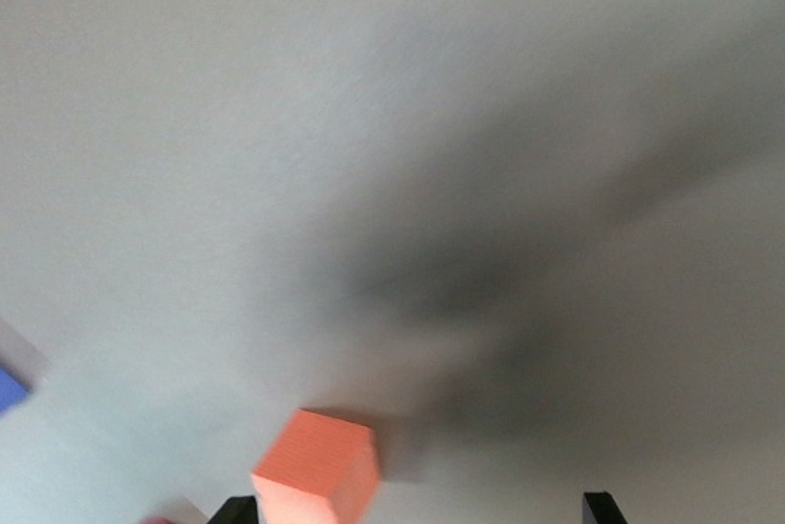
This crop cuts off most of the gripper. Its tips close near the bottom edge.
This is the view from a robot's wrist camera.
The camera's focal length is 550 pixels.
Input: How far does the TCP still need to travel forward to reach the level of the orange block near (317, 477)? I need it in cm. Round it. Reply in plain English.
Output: The forward distance from the fingertips along the gripper's pointing direction to the orange block near (317, 477) is 19 cm.
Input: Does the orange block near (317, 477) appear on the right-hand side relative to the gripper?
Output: No
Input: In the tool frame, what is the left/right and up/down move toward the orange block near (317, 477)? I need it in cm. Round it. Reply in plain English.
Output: To line the gripper up with the orange block near (317, 477) in its own frame, it should move 8 cm left and 8 cm down.
